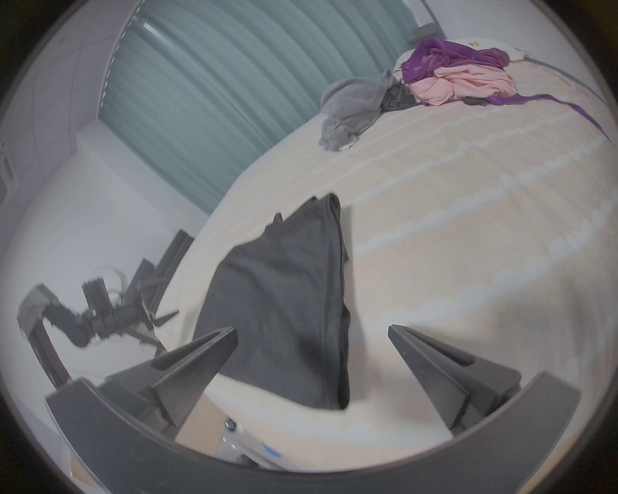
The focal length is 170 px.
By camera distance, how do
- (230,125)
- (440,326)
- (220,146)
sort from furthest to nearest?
(220,146) → (230,125) → (440,326)

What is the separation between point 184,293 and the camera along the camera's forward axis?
0.488 m

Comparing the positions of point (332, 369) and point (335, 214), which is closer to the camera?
point (332, 369)

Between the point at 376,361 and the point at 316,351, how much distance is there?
0.153ft

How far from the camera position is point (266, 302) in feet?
0.602

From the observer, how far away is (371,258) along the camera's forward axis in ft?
0.496

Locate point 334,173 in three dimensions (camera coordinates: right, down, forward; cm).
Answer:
(4.8, -13.4, 28.8)

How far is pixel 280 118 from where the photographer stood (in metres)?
1.270

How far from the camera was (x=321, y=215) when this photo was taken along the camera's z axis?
0.213 metres

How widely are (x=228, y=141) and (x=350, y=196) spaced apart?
6.116 ft

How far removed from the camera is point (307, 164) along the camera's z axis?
0.405 metres

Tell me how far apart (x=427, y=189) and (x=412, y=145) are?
10.9 centimetres

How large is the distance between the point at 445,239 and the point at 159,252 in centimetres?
300.1

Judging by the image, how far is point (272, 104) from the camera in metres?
1.175

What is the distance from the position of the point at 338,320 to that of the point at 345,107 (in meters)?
0.415

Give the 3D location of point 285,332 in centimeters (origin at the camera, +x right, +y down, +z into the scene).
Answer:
(-2.2, 8.0, 14.6)

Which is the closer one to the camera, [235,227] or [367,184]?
[367,184]

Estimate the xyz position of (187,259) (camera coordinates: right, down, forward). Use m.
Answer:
(-0.661, 0.067, 0.789)

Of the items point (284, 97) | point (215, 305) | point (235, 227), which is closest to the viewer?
point (215, 305)

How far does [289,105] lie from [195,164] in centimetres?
136.8

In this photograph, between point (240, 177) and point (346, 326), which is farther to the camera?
point (240, 177)

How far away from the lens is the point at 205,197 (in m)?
2.137

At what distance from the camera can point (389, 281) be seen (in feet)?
0.418
